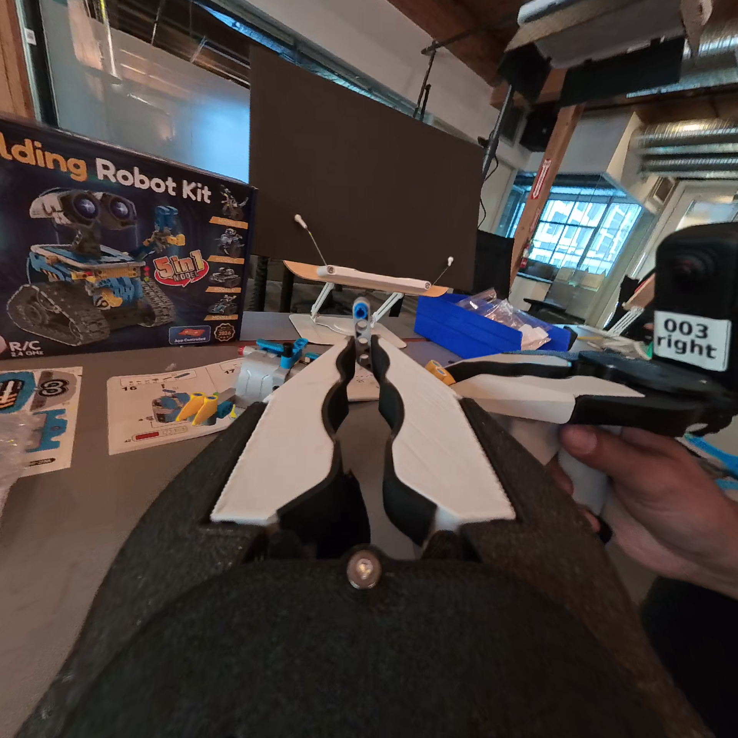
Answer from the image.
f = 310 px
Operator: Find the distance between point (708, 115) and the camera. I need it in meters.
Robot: 3.863 meters.
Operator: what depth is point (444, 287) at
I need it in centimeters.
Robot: 61.4 centimeters.
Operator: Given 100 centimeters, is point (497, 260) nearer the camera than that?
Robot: No.
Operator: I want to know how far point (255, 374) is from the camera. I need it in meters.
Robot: 0.202 meters.
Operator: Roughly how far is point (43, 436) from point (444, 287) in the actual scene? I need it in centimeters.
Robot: 59.0 centimeters.
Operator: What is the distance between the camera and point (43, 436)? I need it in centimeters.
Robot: 24.8 centimeters.
